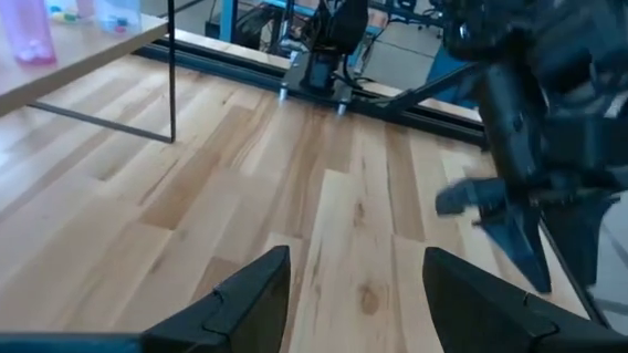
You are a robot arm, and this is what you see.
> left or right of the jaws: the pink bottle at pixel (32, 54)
left
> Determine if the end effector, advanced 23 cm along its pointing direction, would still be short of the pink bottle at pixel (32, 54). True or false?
false
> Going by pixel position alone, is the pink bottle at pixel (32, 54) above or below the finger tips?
above
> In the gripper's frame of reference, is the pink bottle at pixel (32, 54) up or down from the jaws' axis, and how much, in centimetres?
6.7 up
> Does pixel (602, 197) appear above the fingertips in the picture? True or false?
true
